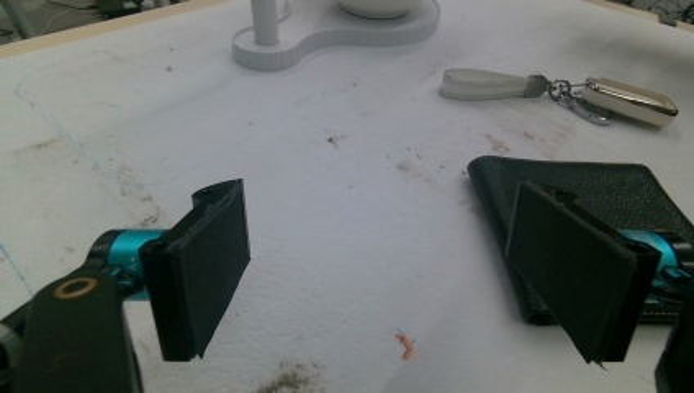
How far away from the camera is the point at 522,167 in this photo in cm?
21.1

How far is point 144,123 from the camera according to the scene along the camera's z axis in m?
0.239

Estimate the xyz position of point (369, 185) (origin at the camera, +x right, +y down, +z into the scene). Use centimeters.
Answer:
(1.3, -0.7, 21.5)

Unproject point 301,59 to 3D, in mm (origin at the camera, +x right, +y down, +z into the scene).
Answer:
(-41, -123, 318)

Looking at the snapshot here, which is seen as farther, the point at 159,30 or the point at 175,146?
the point at 159,30

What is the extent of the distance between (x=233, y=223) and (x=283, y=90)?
0.686ft

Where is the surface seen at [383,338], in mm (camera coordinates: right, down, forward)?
(16, 61, 152)

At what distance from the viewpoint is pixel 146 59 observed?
297mm

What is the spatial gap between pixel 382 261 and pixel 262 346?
6.9 cm

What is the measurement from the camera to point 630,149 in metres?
0.263

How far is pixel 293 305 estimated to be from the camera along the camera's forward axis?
159 mm

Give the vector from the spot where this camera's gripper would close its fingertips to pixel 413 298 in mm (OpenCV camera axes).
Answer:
(21, 40, 52)

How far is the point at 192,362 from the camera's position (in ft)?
0.456

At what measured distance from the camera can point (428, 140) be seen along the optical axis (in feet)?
0.824

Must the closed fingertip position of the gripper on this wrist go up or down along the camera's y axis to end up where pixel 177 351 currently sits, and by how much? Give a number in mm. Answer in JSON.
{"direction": "down", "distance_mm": 25}

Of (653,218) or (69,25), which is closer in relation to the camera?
(653,218)

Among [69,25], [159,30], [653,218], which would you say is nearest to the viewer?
[653,218]

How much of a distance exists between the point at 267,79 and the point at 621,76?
13.63 inches

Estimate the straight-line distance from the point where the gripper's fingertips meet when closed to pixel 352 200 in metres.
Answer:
0.092

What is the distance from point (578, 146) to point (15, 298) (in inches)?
13.39

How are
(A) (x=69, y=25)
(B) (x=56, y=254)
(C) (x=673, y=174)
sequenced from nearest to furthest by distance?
(B) (x=56, y=254)
(C) (x=673, y=174)
(A) (x=69, y=25)

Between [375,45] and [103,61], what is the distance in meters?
0.238

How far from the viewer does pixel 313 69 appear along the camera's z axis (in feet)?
1.011

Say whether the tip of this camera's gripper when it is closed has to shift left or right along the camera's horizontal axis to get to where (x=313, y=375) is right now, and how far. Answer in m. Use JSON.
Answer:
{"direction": "left", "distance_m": 0.023}

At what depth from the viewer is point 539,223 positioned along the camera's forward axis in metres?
0.091

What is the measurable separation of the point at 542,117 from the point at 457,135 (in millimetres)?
84

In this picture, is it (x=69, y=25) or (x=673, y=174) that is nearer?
(x=673, y=174)
